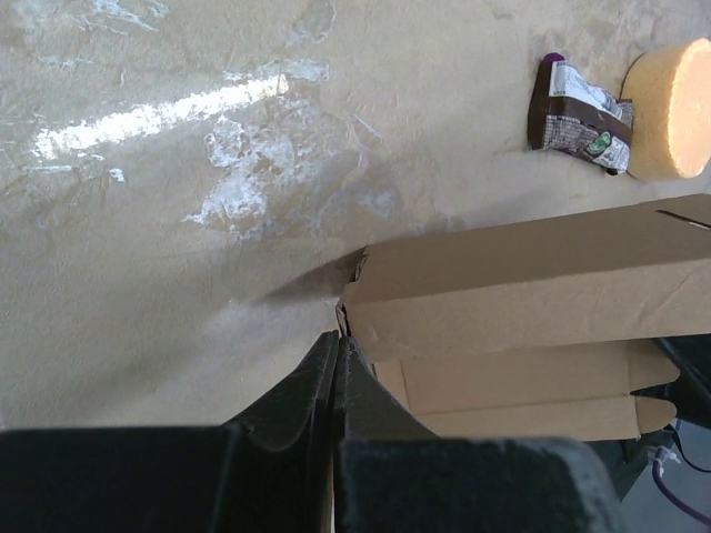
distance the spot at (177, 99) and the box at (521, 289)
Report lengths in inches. about 5.7 inches
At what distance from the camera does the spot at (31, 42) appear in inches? about 5.4 inches
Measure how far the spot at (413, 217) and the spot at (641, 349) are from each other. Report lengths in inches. about 5.5 inches
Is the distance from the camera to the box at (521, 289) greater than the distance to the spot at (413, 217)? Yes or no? no
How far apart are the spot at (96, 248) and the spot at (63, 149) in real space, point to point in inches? about 1.4 inches
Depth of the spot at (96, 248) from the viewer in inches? about 6.1 inches
